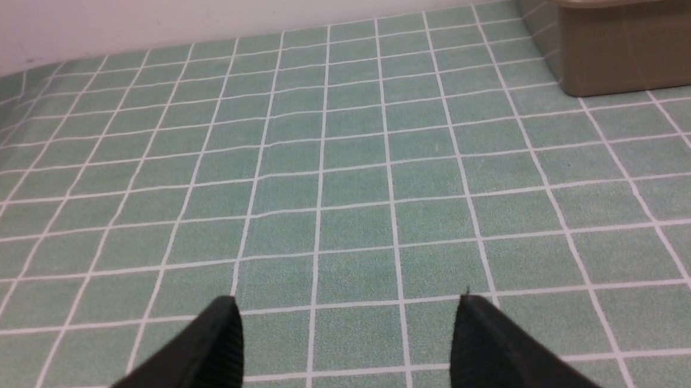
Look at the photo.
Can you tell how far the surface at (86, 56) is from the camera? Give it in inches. about 23.2 in
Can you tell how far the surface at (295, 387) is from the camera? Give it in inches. about 10.4 in
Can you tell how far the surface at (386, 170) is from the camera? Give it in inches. about 14.8 in
